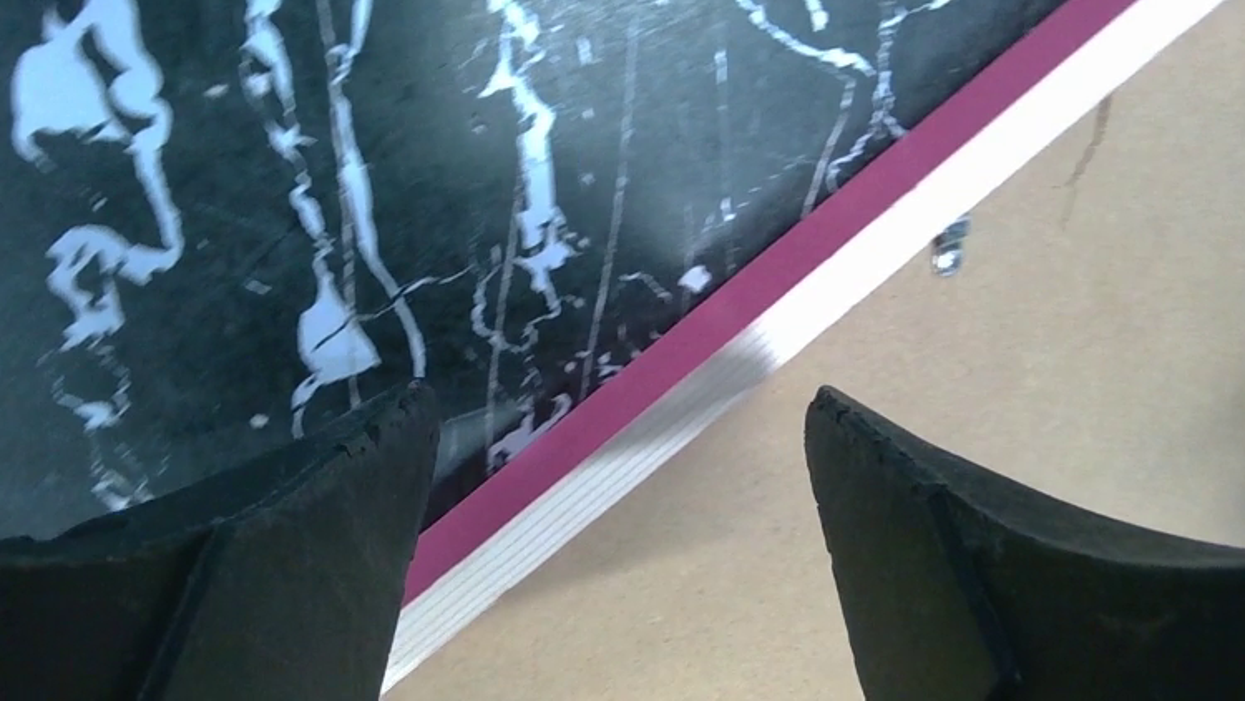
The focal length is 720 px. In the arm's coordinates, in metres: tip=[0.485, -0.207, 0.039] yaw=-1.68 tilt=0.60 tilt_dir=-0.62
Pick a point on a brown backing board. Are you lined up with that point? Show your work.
Brown backing board: at (1111, 361)
Where the gripper would land if lowered straight down: (594, 358)
Error right in the picture ≈ 0.152 m
Error up in the picture ≈ -0.018 m
Picture right, in the arm's axes = (cos(yaw), sin(yaw)) = (cos(-1.68), sin(-1.68)) = (-0.109, -0.994)
Picture up, in the arm's axes = (-sin(yaw), cos(yaw)) = (0.994, -0.109)
Move = error right × picture right + error up × picture up = 0.152 × (-0.109, -0.994) + (-0.018) × (0.994, -0.109) = (-0.034, -0.149) m
Target = tip + move = (0.485, -0.207) + (-0.034, -0.149) = (0.451, -0.356) m
Length of the move = √((-0.034)² + (-0.149)²) = 0.153 m
Lined up (within 0.02 m)? 0.153 ≥ 0.02, so no
